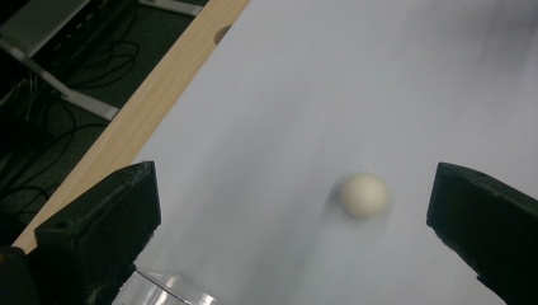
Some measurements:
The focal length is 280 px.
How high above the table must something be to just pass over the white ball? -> Approx. 0.039 meters.
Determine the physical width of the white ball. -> Approx. 0.039 meters.
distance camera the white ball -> Approx. 0.232 meters.
